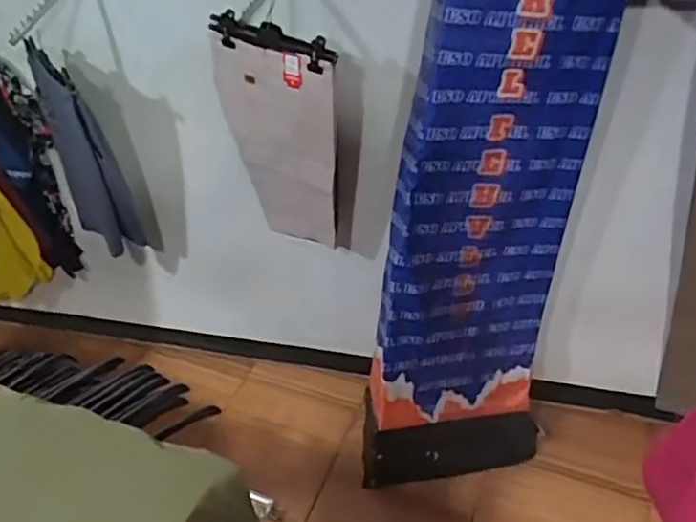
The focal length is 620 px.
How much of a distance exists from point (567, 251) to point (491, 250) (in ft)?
0.749

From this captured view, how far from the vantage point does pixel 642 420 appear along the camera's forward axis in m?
1.656

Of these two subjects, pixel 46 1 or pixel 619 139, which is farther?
pixel 46 1

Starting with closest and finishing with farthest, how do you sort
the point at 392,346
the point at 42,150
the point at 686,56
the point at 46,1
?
the point at 686,56 → the point at 392,346 → the point at 46,1 → the point at 42,150

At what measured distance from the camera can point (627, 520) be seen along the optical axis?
149.1cm

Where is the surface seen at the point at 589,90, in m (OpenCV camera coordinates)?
(0.442, -0.313, 1.143)

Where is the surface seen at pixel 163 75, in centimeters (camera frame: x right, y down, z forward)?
(-47.0, -47.4, 156.2)

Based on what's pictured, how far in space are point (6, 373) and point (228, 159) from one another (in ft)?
2.364

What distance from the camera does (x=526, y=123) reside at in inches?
47.18

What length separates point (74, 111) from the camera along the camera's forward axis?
1.399m

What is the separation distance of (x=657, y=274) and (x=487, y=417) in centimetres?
56.7

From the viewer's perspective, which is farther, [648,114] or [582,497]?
[582,497]

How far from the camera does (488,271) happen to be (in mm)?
1397

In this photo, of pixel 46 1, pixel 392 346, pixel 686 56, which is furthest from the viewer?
pixel 46 1

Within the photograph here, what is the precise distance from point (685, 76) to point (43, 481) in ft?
4.042

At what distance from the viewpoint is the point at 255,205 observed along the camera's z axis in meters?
1.634

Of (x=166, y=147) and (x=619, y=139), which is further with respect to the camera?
(x=166, y=147)

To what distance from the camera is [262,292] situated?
1.839 meters

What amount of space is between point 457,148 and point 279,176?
48.1cm

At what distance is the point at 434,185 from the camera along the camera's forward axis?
1.261 metres

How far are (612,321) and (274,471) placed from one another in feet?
3.216

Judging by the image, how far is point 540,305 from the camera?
151.2cm

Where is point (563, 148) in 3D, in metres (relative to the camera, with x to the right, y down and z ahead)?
(0.431, -0.225, 1.244)
